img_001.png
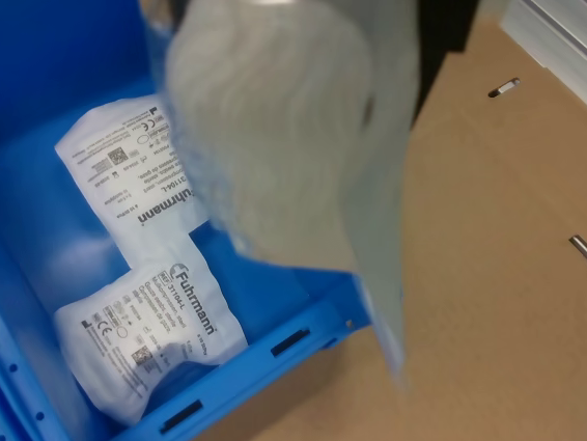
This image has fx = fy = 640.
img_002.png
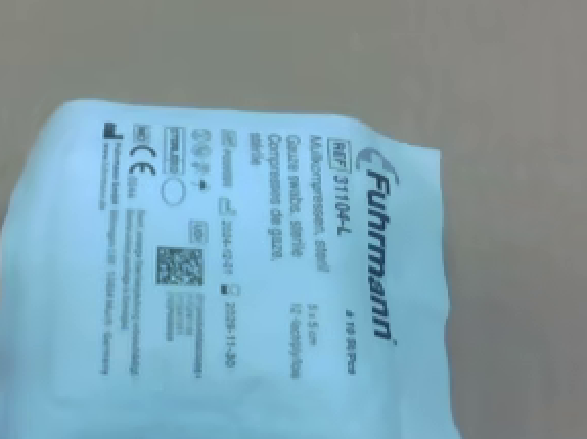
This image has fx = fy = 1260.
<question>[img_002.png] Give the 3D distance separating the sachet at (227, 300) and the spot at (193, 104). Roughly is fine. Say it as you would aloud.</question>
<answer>seventy millimetres</answer>
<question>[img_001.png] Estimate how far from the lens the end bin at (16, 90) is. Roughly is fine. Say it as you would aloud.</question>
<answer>three hundred sixty-four millimetres</answer>
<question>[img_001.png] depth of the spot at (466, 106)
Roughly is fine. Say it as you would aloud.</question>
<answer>four hundred forty-one millimetres</answer>
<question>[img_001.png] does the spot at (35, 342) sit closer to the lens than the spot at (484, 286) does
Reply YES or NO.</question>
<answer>YES</answer>
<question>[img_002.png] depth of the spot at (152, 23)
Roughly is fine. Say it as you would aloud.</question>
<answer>two hundred eighty-three millimetres</answer>
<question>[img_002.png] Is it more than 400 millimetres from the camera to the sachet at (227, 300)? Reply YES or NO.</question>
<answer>NO</answer>
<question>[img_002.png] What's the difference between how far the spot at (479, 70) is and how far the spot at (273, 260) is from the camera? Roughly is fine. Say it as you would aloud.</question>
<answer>seventy millimetres</answer>
